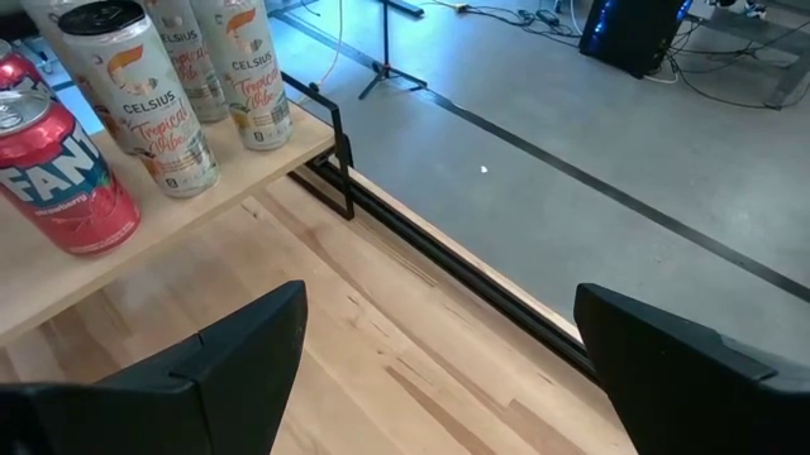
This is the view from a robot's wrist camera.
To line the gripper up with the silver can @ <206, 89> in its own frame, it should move 23.1 centimeters to the left and 4.2 centimeters up.
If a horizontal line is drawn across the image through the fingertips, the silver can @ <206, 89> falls above it.
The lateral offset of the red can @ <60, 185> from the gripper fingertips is 25.4 centimeters to the left.
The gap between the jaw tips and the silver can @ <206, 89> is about 43.1 centimeters.
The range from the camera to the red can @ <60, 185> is 27.8 centimeters.
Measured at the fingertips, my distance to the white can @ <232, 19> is 32.5 centimeters.
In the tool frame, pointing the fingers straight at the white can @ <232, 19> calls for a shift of 15.7 centimeters to the left and 9.8 centimeters up.
